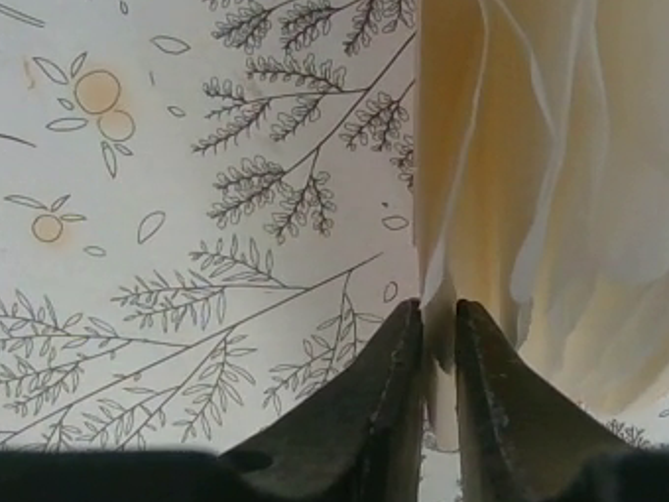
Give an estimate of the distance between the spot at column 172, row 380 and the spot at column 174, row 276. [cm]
3.3 cm.
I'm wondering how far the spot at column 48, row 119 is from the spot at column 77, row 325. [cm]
6.0 cm.
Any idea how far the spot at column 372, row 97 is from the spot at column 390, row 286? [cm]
5.4 cm.
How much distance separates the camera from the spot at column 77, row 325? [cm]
23.8 cm.
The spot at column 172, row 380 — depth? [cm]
23.9 cm.
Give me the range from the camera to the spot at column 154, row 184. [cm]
22.2 cm.
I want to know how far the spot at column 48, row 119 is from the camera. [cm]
22.1 cm.
